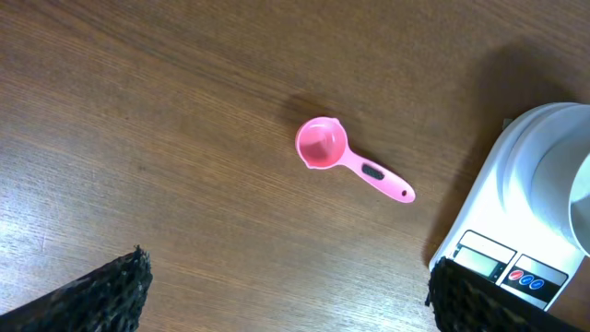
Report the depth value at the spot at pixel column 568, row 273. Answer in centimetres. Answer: Around 32.2 centimetres.
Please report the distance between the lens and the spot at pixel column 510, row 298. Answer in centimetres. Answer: Around 6.8 centimetres.
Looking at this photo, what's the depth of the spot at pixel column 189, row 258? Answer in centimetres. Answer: Around 28.5 centimetres.
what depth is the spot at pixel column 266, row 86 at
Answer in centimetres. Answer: Around 27.4 centimetres.
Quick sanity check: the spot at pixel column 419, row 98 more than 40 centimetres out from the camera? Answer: No.
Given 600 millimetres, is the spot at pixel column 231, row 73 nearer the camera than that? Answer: Yes.
